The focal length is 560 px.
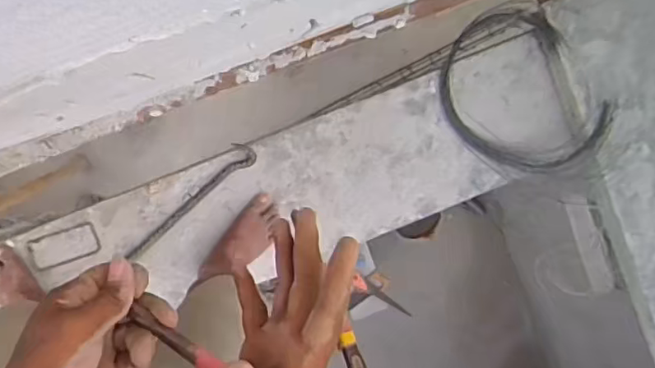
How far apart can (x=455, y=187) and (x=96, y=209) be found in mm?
841

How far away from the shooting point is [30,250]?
1190mm

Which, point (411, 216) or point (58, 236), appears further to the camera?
point (411, 216)

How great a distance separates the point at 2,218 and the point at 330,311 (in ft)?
6.60

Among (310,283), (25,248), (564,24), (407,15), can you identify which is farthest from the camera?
(564,24)

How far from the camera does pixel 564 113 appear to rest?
136.4 centimetres

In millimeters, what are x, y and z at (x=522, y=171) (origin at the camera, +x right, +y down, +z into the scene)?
(448, -35, 1375)

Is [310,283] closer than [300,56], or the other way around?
[310,283]

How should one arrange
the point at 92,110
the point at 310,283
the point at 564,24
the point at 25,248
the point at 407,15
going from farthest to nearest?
1. the point at 564,24
2. the point at 25,248
3. the point at 407,15
4. the point at 92,110
5. the point at 310,283

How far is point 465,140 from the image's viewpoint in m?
1.35

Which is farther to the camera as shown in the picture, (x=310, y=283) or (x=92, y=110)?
(x=92, y=110)

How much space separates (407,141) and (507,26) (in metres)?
0.34

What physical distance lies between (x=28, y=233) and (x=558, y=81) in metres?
1.25

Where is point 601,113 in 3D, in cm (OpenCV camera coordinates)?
(62.5, -16.8, 136.3)

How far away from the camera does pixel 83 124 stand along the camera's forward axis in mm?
983

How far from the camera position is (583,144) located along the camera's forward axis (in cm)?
139.5

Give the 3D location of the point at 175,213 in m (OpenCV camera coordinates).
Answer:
(-0.344, 0.067, 1.238)

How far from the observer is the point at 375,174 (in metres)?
1.34

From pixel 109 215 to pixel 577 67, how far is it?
1121mm

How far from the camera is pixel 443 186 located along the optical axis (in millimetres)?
1379

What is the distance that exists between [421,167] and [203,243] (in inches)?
21.16

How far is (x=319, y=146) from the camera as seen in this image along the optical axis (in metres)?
1.30

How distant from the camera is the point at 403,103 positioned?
51.82 inches
